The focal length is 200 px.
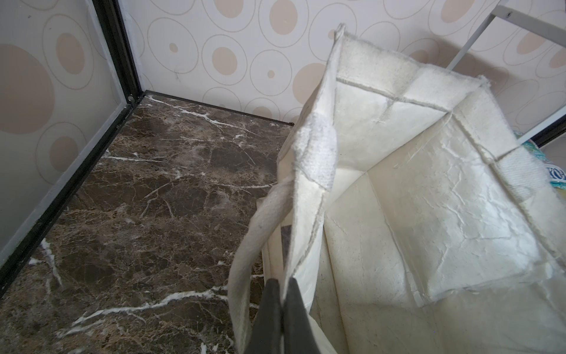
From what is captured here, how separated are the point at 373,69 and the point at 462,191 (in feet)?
0.486

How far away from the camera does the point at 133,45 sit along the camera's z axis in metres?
0.435

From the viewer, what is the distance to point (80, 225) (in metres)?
0.277

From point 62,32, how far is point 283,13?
37.9 cm

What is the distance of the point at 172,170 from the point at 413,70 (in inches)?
14.92

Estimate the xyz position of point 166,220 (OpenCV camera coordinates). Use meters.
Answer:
(-0.180, 0.063, 0.313)

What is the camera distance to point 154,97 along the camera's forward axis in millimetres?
468

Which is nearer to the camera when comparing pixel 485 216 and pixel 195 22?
pixel 485 216

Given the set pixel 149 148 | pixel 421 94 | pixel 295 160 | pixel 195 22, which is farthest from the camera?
pixel 195 22

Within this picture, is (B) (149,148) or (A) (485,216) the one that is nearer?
(A) (485,216)

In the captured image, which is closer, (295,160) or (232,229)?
(295,160)

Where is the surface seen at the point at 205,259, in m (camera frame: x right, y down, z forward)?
(-0.112, 0.115, 0.295)

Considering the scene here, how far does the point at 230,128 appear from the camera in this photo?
0.476 metres

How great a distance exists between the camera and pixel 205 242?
30.9 cm

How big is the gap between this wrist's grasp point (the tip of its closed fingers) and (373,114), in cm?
15.9

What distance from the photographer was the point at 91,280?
24.6 centimetres

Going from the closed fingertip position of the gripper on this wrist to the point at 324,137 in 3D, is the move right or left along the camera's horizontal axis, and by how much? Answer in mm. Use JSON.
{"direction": "right", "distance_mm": 25}

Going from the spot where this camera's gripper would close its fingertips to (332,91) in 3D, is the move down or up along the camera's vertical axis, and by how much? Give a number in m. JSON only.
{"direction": "up", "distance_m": 0.102}

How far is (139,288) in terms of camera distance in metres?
0.255

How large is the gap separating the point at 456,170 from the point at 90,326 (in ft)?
1.391

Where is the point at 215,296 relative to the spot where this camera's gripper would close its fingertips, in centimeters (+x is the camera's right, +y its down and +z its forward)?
(-8.9, 10.2, 17.8)

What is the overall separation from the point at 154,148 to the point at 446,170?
1.499 feet

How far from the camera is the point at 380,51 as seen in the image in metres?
0.140

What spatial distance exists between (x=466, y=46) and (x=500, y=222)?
13.39 inches

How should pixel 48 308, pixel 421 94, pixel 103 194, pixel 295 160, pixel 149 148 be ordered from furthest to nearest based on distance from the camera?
1. pixel 149 148
2. pixel 103 194
3. pixel 48 308
4. pixel 421 94
5. pixel 295 160

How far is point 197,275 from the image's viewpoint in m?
0.280

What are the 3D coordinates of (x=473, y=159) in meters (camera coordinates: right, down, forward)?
(0.180, -0.016, 0.184)
